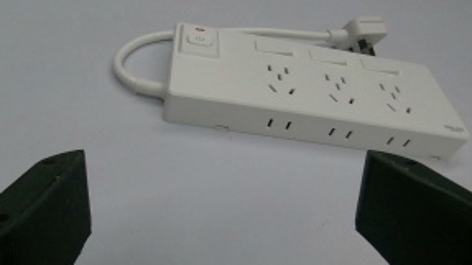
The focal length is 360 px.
1. What is the longest dimension of the power strip? I need it in cm.
about 21.0 centimeters
2. If I'm looking through this camera, how far away is the power strip? I need it in cm.
about 24.3 centimeters
